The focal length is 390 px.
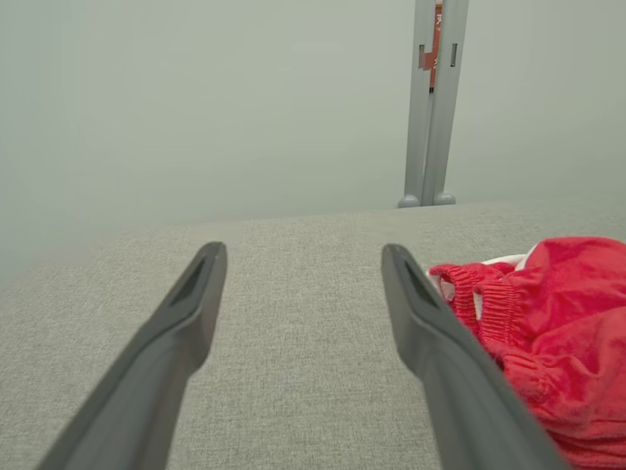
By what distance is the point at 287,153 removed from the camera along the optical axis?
69.5cm

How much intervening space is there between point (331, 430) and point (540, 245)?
0.17m

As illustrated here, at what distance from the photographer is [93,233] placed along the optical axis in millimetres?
755

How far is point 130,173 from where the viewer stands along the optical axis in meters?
0.70

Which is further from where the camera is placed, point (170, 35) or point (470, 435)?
point (170, 35)

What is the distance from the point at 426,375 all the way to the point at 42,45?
750 millimetres

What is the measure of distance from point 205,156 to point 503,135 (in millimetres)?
531

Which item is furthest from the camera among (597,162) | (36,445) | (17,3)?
(597,162)

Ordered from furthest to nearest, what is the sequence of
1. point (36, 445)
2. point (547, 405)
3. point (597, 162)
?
point (597, 162) → point (36, 445) → point (547, 405)

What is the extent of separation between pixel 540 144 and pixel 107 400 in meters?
0.81

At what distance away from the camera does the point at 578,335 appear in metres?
0.20

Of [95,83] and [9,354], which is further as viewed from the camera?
[95,83]

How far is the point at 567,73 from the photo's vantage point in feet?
2.12

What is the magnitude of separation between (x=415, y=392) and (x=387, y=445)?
3.6 centimetres

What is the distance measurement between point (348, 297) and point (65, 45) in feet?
2.01

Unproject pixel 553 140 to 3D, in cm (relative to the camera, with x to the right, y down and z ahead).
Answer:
(42.7, -16.8, 70.5)

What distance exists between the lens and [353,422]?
0.694 ft

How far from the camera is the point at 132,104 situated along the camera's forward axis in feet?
2.08

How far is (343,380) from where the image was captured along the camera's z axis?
0.766ft

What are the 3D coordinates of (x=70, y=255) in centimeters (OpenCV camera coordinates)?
(-26.1, 2.3, 40.1)

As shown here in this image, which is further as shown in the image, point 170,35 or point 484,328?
point 170,35

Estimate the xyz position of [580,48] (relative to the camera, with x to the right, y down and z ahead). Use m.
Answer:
(0.426, -0.297, 0.627)

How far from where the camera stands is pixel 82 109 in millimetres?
635
